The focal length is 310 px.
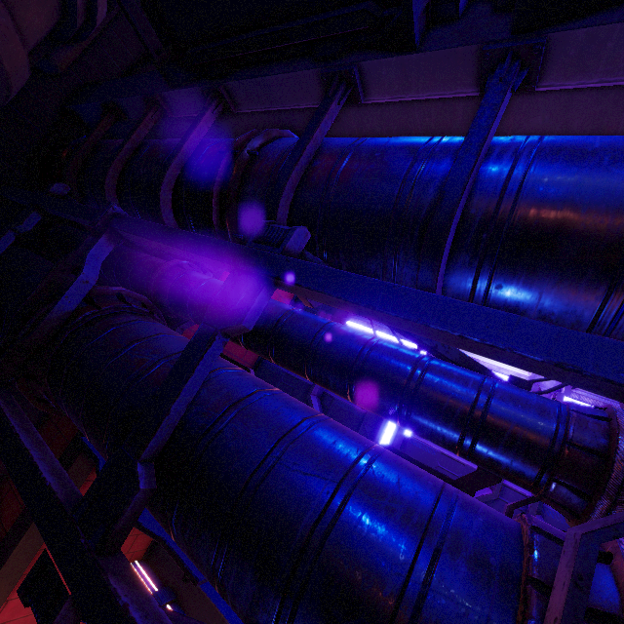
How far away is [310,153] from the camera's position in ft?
9.84

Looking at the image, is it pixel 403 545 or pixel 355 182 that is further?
pixel 355 182

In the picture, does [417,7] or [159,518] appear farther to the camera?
[417,7]

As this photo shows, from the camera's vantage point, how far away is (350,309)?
204 centimetres

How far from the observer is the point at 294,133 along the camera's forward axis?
4.23m

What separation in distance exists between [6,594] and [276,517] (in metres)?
8.60

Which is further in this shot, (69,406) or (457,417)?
(69,406)

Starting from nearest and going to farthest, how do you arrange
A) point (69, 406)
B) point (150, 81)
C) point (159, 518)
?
point (159, 518) → point (69, 406) → point (150, 81)

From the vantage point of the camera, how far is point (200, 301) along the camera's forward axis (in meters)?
3.96

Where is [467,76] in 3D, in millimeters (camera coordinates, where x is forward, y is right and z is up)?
(2621, 1306, 1978)

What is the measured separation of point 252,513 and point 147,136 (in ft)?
23.2

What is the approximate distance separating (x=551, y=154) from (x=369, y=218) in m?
1.27

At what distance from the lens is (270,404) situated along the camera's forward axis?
2.43 m

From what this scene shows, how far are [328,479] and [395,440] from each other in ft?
21.3

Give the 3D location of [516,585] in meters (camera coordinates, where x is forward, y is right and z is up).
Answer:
(1.42, 0.93, -1.24)

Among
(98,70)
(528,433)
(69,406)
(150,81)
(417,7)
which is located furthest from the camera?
(98,70)

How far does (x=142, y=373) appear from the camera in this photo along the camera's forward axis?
276cm

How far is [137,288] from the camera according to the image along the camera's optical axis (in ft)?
15.8

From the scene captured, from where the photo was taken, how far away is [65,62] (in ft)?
20.1

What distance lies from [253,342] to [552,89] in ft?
11.4

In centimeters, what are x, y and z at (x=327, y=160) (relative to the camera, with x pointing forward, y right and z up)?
(297, 14, 144)

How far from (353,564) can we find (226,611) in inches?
365

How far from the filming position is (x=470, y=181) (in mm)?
2123
